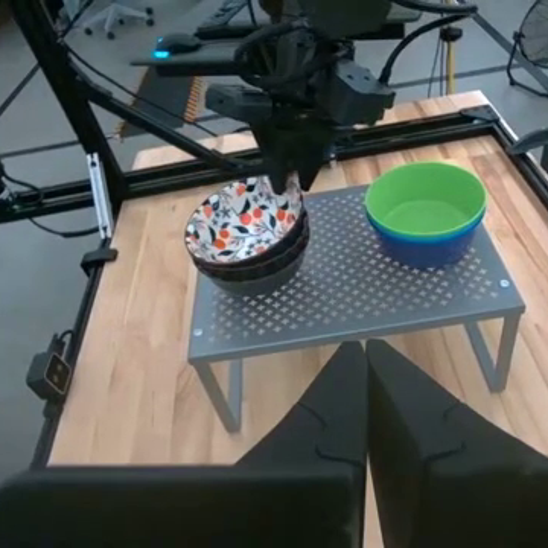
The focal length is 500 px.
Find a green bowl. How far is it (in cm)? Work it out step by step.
Location: (428, 197)
Edge pixels: (366, 200), (486, 200)
Size in pixels = 486 - 366 = 120 px
Physical size: about 11.8 cm
Depth = focal length * physical size / size in pixels = 500 * 11.8 / 120 = 49.2 cm
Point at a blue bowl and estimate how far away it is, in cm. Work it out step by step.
Location: (431, 251)
Edge pixels: (380, 243), (471, 240)
Size in pixels = sqrt((471 - 380)^2 + (243 - 240)^2) = 91 px
Physical size: about 8.8 cm
Depth = focal length * physical size / size in pixels = 500 * 8.8 / 91 = 48.4 cm
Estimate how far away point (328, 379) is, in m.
0.08
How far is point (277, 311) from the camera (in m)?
0.49
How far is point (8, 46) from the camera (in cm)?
430.0
